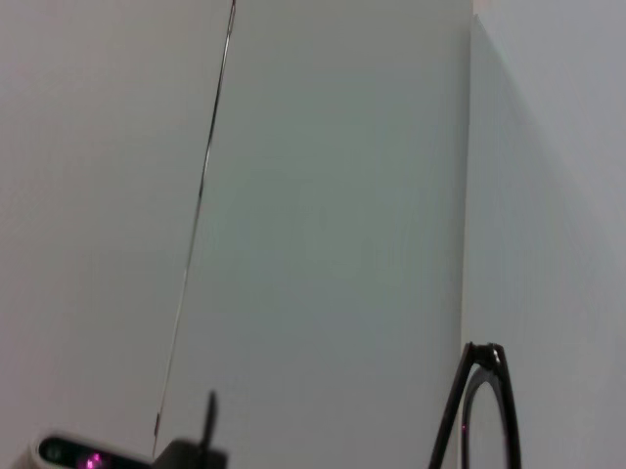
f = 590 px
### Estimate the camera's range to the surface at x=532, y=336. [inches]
25.6 in.

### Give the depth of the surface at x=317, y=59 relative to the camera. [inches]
32.4 in.

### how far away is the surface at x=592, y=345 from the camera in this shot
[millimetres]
550 mm.

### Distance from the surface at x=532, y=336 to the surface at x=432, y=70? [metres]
0.422 m.

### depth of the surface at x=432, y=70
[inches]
34.4 in.

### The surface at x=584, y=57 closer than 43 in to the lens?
Yes.

